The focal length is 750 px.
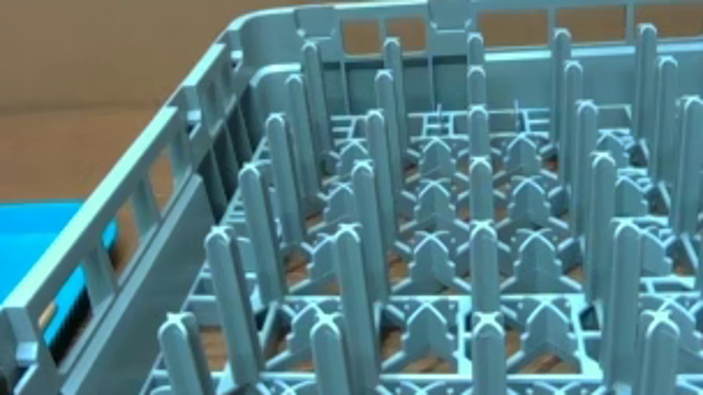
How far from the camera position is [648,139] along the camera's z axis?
1.526ft

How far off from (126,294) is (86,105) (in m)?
0.39

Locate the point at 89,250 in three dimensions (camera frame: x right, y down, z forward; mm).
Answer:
(-102, 20, 296)

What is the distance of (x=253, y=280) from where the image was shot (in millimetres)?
393

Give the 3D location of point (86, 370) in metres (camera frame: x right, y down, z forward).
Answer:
(-0.100, 0.065, 0.294)

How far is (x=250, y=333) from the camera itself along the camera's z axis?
327 millimetres

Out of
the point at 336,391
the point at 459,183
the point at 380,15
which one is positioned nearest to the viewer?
the point at 336,391

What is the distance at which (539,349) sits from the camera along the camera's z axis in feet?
1.10

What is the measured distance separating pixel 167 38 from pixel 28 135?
5.63 inches

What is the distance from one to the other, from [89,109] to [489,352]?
0.50m

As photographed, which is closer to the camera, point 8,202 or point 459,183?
point 459,183

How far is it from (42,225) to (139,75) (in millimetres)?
208

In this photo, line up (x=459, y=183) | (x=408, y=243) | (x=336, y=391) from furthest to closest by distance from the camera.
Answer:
(x=459, y=183)
(x=408, y=243)
(x=336, y=391)

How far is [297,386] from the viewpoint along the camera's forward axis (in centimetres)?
31.2

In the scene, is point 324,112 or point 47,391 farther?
point 324,112

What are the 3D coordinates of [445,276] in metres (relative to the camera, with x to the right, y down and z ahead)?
(0.048, 0.039, 0.387)

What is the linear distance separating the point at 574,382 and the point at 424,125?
0.819 feet

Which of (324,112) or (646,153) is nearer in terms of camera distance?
(646,153)

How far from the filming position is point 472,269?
0.36 m

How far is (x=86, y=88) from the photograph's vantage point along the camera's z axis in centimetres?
66.4

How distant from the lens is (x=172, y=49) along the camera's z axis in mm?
631

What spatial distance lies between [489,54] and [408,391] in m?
0.28

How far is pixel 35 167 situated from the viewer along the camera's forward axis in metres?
0.58
